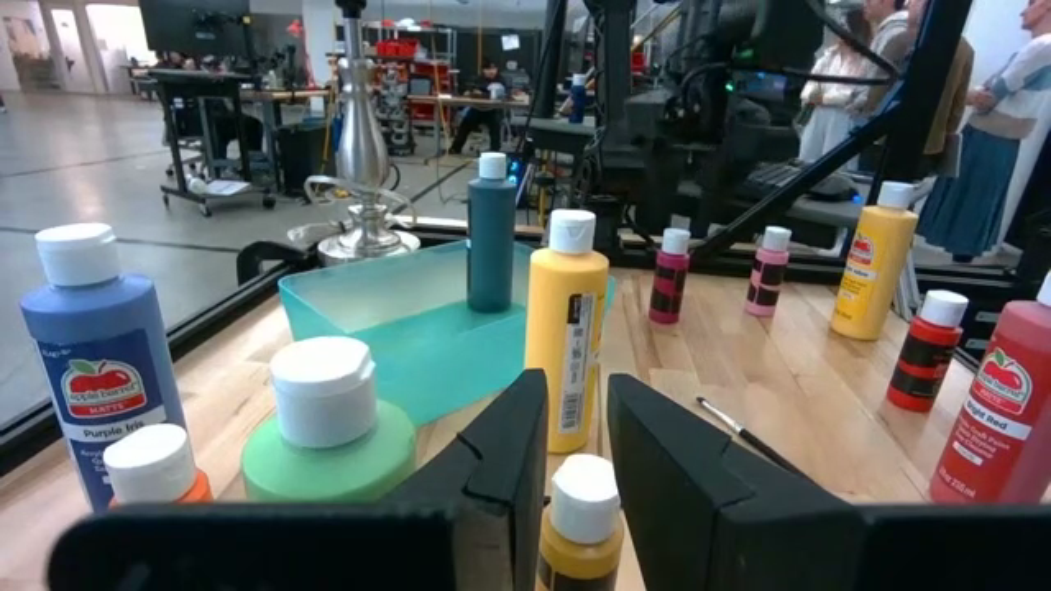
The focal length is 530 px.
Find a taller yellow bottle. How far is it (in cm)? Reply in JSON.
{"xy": [567, 265], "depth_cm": 32.0}
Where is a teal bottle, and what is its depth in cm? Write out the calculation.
Location: (490, 189)
Opposite edges: (492, 153), (492, 311)
Apparent span = 311 − 153 = 158 px
Actual span ≈ 16.2 cm
Distance = focal length × actual span / apparent span = 530 × 16.2 / 158 = 54.3 cm
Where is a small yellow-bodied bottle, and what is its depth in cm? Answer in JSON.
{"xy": [582, 526], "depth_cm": 19.1}
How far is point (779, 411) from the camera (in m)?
0.44
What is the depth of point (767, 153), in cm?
50.0
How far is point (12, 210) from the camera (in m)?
3.14
